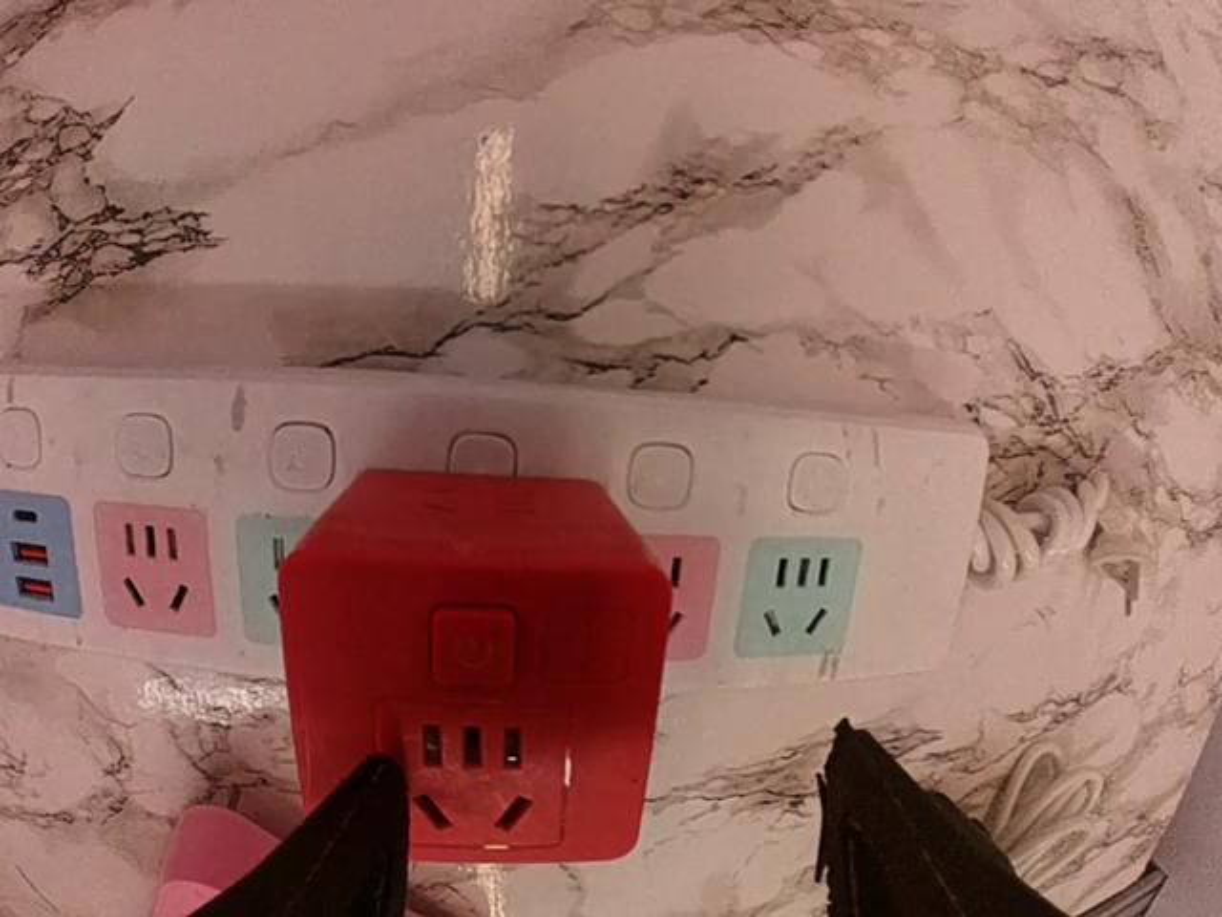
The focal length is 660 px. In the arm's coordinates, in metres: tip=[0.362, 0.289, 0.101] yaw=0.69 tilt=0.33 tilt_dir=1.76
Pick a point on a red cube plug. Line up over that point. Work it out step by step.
Red cube plug: pixel (478, 658)
Spot straight below the gripper: (596, 767)
Offset right in the picture ≈ -0.017 m
Offset up in the picture ≈ 0.023 m
Picture right, in the arm's axes = (cos(yaw), sin(yaw)) = (cos(0.69), sin(0.69)) = (0.771, 0.637)
Picture up, in the arm's axes = (-sin(yaw), cos(yaw)) = (-0.637, 0.771)
Move = offset right × picture right + offset up × picture up = -0.017 × (0.771, 0.637) + 0.023 × (-0.637, 0.771) = (-0.028, 0.007) m
Target = tip + move = (0.362, 0.289) + (-0.028, 0.007) = (0.334, 0.296) m
Distance to move = √((-0.028)² + 0.007²) = 0.029 m
Lined up to begin with (within 0.02 m)? 0.029 ≥ 0.02, so no
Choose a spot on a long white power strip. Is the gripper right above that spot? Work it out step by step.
Long white power strip: pixel (841, 518)
Spot straight below the gripper: (596, 767)
Offset right in the picture ≈ 0.075 m
Offset up in the picture ≈ 0.022 m
Picture right, in the arm's axes = (cos(yaw), sin(yaw)) = (cos(0.69), sin(0.69)) = (0.771, 0.637)
Picture up, in the arm's axes = (-sin(yaw), cos(yaw)) = (-0.637, 0.771)
Move = offset right × picture right + offset up × picture up = 0.075 × (0.771, 0.637) + 0.022 × (-0.637, 0.771) = (0.044, 0.065) m
Target = tip + move = (0.362, 0.289) + (0.044, 0.065) = (0.406, 0.354) m
Distance to move = √(0.044² + 0.065²) = 0.078 m
Lined up (within 0.02 m)? 0.078 ≥ 0.02, so no
